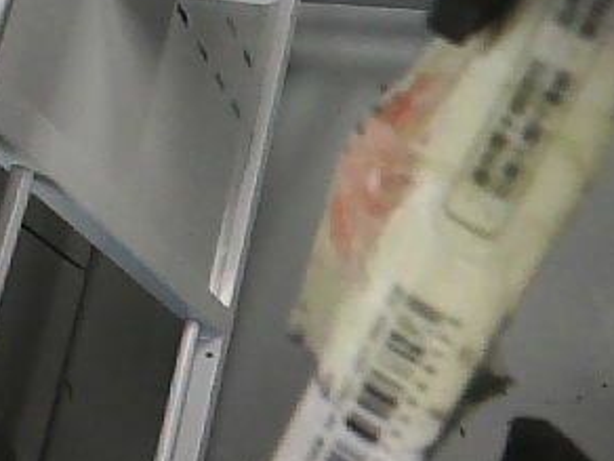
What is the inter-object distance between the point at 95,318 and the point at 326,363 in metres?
1.063

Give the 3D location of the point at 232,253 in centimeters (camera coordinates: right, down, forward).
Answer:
(-5.1, 1.6, 69.9)

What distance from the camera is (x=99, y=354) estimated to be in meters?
1.140

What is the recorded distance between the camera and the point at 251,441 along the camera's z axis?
3.551 feet

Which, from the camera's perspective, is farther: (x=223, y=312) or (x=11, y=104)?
(x=223, y=312)

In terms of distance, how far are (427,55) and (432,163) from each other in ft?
0.040

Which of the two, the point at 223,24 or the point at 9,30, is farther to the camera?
the point at 223,24

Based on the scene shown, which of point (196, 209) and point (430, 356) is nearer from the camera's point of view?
point (430, 356)

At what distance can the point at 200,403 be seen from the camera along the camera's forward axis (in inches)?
26.55

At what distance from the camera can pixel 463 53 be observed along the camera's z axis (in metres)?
0.104

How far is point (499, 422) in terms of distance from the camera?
1.045 metres

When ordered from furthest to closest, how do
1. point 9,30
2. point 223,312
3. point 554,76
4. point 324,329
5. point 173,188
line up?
point 223,312, point 173,188, point 9,30, point 324,329, point 554,76

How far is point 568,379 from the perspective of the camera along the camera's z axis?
1.050m

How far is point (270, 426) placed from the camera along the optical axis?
1.084 m

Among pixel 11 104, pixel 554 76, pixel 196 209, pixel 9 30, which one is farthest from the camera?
pixel 196 209

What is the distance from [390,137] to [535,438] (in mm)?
35

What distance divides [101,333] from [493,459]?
43.7 cm

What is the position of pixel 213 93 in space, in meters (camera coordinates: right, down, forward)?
(-0.058, -0.085, 0.636)

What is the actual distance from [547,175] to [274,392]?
1008 mm

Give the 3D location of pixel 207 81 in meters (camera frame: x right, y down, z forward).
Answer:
(-0.060, -0.090, 0.620)

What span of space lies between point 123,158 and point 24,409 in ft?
2.062

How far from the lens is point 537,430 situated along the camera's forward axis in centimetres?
11.2

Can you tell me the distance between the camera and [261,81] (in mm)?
738
